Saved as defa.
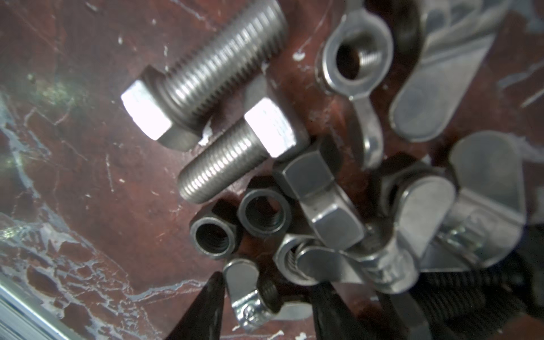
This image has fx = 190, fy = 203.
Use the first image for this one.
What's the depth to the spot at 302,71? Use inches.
About 2.6 in.
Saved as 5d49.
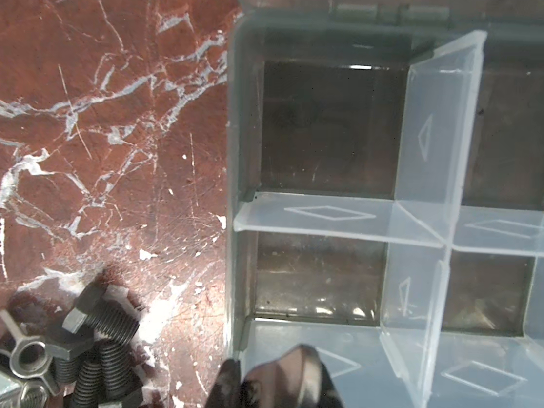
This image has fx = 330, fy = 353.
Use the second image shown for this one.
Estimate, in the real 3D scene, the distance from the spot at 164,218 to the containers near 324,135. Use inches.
My estimate is 3.6 in.
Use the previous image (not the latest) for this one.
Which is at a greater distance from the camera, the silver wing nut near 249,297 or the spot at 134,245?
The spot at 134,245 is the farther one.
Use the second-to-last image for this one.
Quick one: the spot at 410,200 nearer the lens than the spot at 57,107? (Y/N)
Y
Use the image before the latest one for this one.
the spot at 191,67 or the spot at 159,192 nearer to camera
The spot at 191,67 is closer.
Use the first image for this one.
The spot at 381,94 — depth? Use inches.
2.6 in.
